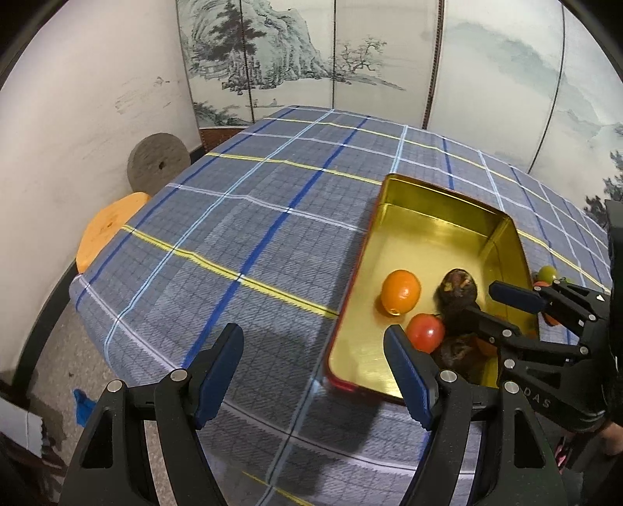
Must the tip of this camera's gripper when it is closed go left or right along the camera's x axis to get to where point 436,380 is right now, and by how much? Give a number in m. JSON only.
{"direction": "right", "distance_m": 0.045}

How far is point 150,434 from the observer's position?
0.127 m

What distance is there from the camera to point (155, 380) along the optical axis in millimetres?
159

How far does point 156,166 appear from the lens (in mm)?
1172

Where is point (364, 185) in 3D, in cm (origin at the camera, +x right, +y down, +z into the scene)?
(7.5, -11.2, 32.6)

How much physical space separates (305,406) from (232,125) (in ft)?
5.222

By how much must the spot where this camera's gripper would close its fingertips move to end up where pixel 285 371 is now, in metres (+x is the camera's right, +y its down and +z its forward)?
(-0.020, 0.050, 0.042)

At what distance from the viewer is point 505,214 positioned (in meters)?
0.219

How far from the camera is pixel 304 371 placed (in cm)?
17.3

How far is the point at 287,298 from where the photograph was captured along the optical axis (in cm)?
21.4

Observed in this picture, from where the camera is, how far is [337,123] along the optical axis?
49.3 cm

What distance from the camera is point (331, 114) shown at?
545mm

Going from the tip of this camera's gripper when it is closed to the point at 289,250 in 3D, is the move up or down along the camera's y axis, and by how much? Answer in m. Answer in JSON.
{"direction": "up", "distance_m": 0.048}

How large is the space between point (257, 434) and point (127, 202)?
798mm

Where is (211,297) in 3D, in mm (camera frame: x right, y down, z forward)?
(-97, 33, 214)

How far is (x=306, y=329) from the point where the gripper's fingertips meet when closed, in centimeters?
6.8

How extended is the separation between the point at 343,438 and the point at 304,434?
2.8 centimetres

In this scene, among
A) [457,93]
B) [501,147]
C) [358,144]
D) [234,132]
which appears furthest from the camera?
[234,132]

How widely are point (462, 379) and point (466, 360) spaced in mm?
106

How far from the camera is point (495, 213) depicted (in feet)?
0.749

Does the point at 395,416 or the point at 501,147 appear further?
the point at 501,147

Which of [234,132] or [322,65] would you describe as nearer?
[322,65]

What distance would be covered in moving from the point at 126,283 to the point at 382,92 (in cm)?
105.0

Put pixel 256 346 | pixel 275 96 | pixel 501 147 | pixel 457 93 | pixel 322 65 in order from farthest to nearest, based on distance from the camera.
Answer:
pixel 275 96 > pixel 322 65 > pixel 501 147 > pixel 457 93 > pixel 256 346

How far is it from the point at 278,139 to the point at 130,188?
128.4cm

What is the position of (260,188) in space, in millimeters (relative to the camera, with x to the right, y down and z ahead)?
(-73, -104, 320)
